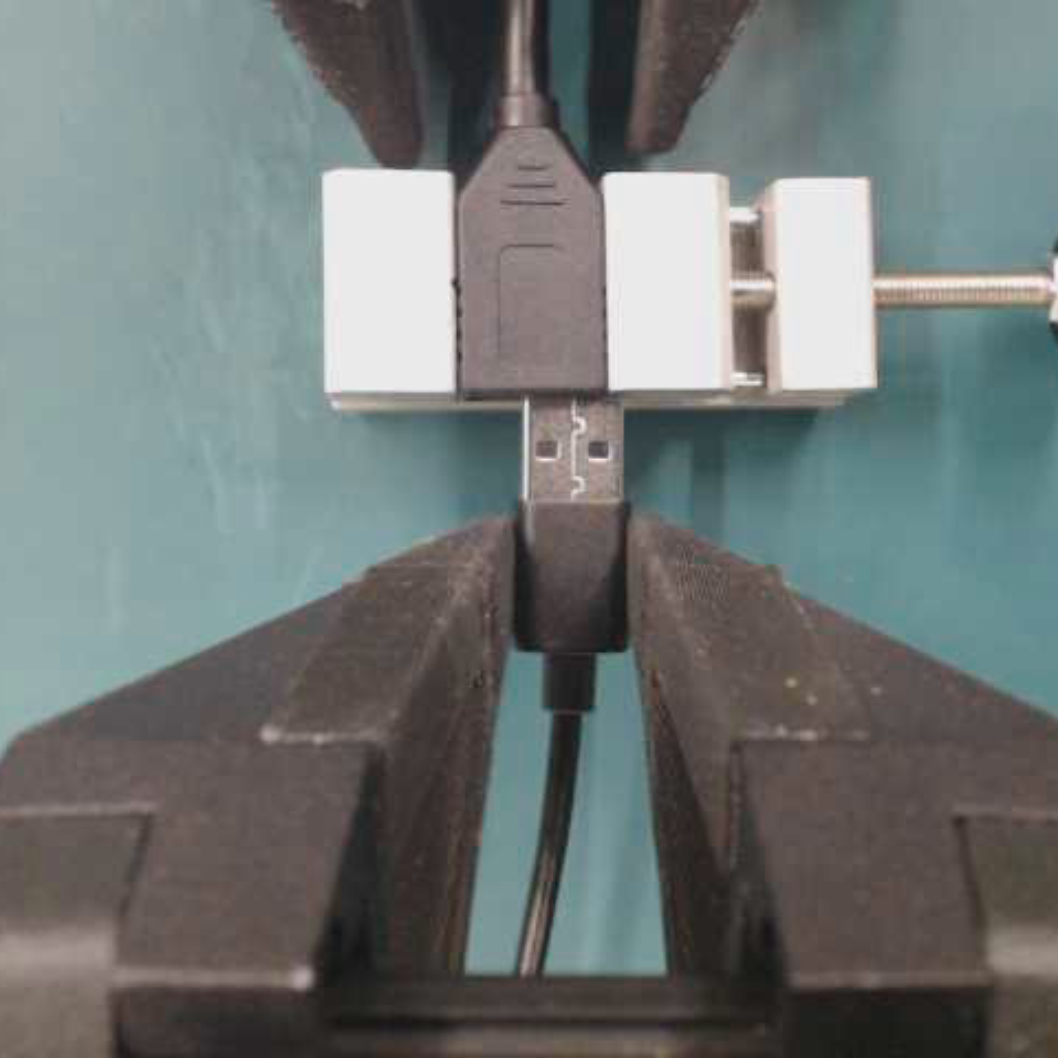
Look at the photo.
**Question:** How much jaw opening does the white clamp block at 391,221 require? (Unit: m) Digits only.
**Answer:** 0.013

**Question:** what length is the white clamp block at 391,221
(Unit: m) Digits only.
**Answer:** 0.024

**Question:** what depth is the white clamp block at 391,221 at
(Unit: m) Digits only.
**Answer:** 0.150

